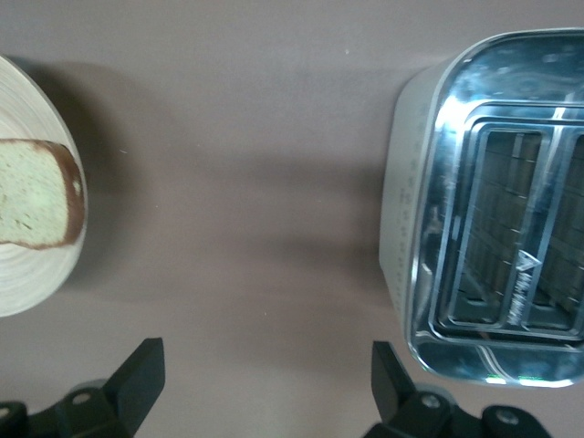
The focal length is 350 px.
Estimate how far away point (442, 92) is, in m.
0.22
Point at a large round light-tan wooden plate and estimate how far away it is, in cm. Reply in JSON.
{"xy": [32, 275], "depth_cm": 45.3}
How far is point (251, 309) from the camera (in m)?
0.48
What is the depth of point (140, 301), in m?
0.49
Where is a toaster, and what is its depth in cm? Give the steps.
Pixel: (525, 275)
Endpoints: (481, 41), (481, 380)
Span in the image = 380 - 41 = 339 px
True span: about 23.9 cm
Distance from the camera = focal length * true span / span in the image = 350 * 23.9 / 339 = 24.7 cm
